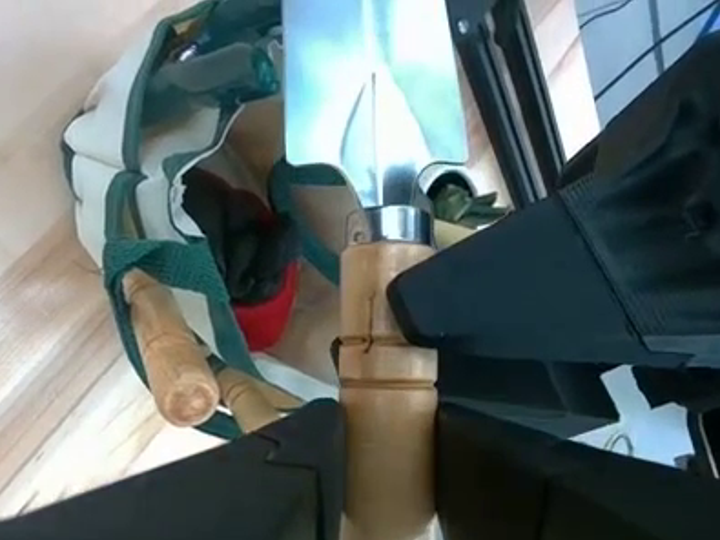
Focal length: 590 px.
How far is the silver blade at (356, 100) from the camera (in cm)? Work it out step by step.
Physical size ≈ 3.2 cm
Edges: (285, 102), (459, 99)
Size in pixels = √((459 - 285)² + (102 - 99)²) = 174 px
Depth = focal length × physical size / size in pixels = 590 × 3.2 / 174 = 10.9 cm
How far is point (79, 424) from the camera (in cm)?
32.7
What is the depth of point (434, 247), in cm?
10.1
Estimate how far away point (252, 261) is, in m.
0.25
